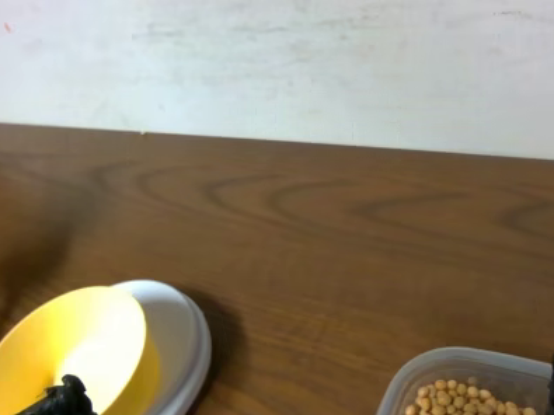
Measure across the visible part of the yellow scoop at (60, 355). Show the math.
True size ~ 11.6 cm
Edge pixels: (0, 343), (159, 377)
Apparent size = sqrt((159 - 0)**2 + (377 - 343)**2) = 163 px
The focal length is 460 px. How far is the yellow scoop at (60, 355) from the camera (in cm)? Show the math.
Depth = focal length * true size / apparent size = 460 * 11.6 / 163 = 32.7 cm
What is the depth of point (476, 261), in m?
0.38
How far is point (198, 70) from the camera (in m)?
0.56
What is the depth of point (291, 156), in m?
0.55
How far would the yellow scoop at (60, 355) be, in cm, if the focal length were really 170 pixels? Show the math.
Depth = focal length * true size / apparent size = 170 * 11.6 / 163 = 12.1 cm
